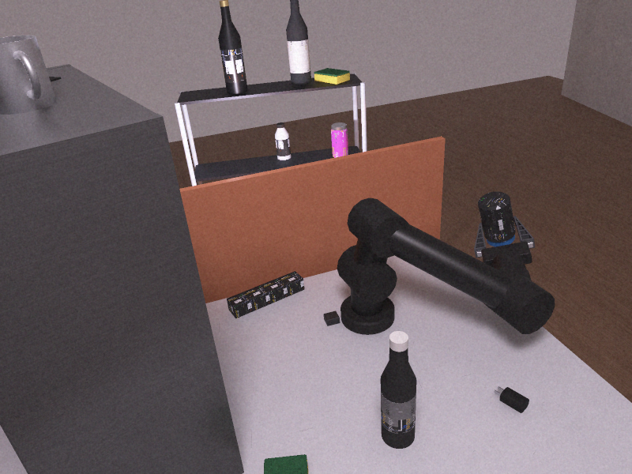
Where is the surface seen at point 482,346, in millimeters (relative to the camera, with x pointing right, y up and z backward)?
(360, -237, -1104)

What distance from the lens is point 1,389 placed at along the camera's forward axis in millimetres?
579

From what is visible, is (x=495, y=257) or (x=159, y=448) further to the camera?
(x=495, y=257)

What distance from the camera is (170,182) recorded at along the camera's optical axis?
1.979 feet

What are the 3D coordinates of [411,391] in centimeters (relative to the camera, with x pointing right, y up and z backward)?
(15.8, -25.4, -83.8)

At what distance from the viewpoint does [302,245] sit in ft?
4.528

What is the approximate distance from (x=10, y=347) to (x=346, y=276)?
0.703 metres

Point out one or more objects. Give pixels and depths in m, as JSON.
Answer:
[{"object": "mug", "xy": [18, 78], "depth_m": 0.615}, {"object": "bottle", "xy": [398, 395], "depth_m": 0.833}, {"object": "box", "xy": [265, 294], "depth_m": 1.270}, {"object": "block", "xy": [331, 318], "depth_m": 1.194}]

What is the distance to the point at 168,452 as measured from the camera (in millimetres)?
762

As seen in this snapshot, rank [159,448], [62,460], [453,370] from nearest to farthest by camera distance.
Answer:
[62,460] < [159,448] < [453,370]

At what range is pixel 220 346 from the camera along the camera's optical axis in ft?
3.830

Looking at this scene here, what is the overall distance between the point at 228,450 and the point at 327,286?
575 mm

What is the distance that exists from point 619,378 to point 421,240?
5.033ft

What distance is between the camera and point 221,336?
1.196 m

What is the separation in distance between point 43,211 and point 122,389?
26.9 centimetres

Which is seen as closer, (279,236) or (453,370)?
(453,370)

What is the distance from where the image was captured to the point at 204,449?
0.804 m

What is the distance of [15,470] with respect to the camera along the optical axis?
920mm
